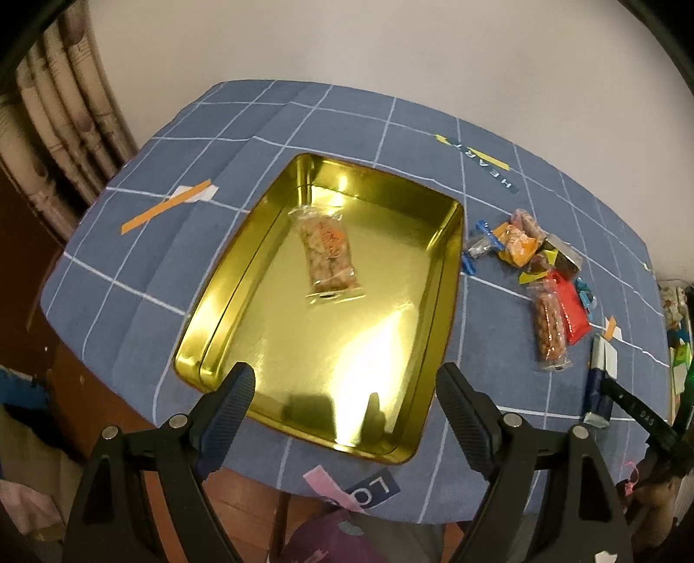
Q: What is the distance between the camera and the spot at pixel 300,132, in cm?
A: Maybe 33.2 centimetres.
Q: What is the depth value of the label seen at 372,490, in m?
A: 0.171 metres, roughly.
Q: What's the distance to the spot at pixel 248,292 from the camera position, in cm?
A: The depth is 22.7 centimetres.
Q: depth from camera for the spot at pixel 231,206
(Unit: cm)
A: That's 26.5 centimetres.
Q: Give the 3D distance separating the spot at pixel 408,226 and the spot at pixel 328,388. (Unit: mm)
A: It comes to 181 millimetres.
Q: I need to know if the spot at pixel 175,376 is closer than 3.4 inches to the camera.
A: No
